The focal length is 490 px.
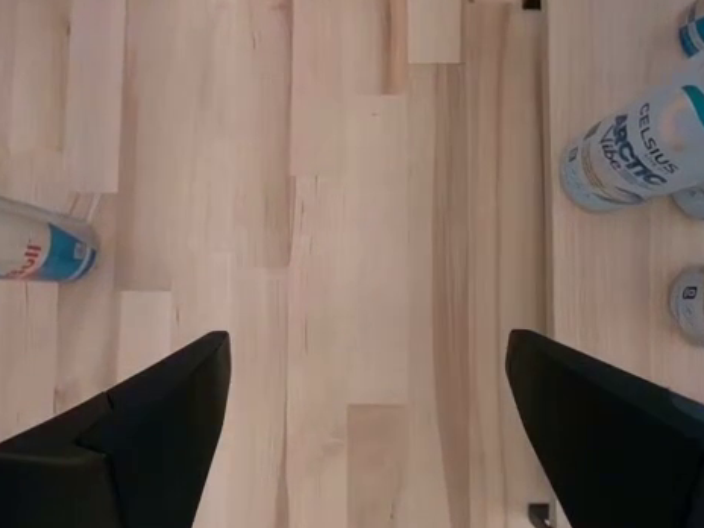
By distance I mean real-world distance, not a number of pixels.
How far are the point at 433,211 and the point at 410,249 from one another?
0.114 feet

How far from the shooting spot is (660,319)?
0.340 metres

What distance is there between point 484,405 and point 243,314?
7.80 inches

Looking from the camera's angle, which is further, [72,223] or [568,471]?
[72,223]

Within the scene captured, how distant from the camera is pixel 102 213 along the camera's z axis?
38.1cm

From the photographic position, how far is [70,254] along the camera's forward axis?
1.108 feet

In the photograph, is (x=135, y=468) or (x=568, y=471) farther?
(x=568, y=471)

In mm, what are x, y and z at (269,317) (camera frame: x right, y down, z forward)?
(-65, 42, 379)

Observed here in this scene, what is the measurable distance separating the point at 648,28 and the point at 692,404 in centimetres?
37.1

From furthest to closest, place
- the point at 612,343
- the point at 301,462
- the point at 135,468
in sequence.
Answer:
the point at 301,462 → the point at 612,343 → the point at 135,468

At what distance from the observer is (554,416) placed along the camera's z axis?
0.089m

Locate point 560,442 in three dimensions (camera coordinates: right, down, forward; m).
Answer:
(0.037, 0.032, 0.088)

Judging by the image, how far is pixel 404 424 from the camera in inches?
14.81

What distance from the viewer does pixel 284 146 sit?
1.272 ft

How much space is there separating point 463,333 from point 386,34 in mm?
246

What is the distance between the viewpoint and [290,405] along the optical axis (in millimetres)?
375

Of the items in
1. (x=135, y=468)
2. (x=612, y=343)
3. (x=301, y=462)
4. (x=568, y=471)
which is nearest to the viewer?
(x=135, y=468)

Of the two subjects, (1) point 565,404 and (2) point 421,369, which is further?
(2) point 421,369

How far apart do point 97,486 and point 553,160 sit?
35.3 centimetres

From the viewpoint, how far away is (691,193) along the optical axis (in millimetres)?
318

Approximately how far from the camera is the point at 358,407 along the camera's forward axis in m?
0.376

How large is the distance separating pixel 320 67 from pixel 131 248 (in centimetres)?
20.9

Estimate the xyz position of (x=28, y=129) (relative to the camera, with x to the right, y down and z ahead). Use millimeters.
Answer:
(-264, -110, 384)
